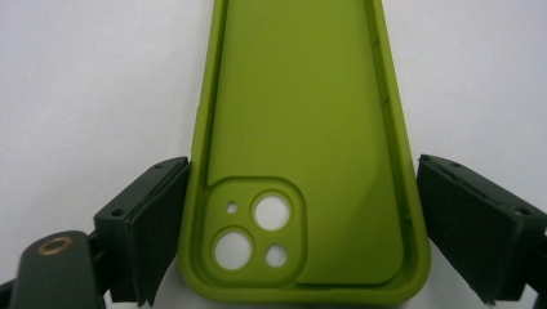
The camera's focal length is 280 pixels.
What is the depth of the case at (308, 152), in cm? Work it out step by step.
True size ≈ 7.0 cm
Edge pixels: (192, 152), (409, 152)
Apparent size = 409 − 192 = 217 px
Depth = focal length × true size / apparent size = 280 × 7.0 / 217 = 9.0 cm
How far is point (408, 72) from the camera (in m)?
0.13
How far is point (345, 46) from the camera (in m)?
0.12
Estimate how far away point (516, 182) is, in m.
0.11
